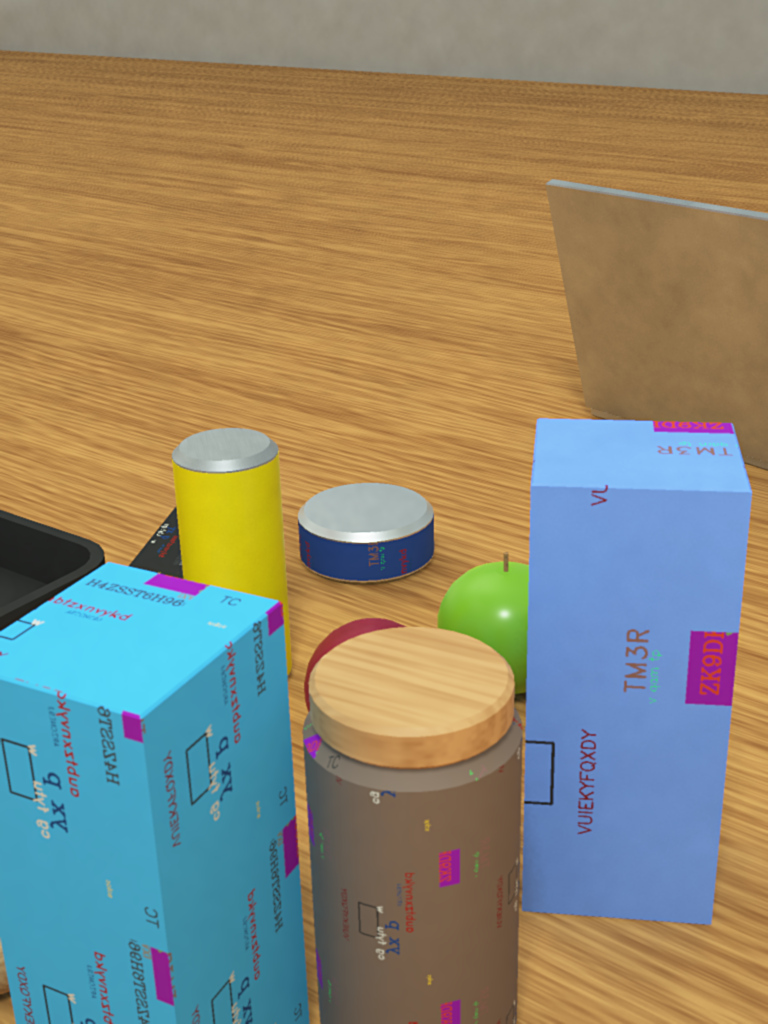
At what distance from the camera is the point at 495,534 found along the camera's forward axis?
0.878 metres

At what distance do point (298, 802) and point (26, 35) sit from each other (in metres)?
4.063

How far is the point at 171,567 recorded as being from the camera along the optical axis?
756mm

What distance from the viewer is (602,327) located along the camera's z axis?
1.008 metres

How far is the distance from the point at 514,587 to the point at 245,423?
18.10 inches

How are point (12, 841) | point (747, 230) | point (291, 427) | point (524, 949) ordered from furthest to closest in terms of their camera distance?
point (291, 427) > point (747, 230) > point (524, 949) > point (12, 841)

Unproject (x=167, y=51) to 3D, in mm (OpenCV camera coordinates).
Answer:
(-620, -1319, 3841)

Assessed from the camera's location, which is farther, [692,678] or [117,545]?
[117,545]

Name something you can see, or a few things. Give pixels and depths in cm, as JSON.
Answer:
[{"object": "box", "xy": [630, 664], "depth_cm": 49.3}, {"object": "jar", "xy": [414, 829], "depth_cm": 41.5}]

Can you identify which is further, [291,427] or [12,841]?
[291,427]

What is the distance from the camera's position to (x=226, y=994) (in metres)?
0.425

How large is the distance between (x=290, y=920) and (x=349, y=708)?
9.1cm

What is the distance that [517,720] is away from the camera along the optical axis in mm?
441

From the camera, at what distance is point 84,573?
75.2 centimetres

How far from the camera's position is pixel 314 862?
1.472ft

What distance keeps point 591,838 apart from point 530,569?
4.72 inches

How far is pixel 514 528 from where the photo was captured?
2.905 ft

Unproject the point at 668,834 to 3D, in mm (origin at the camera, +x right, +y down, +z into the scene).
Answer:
(111, 125, 522)
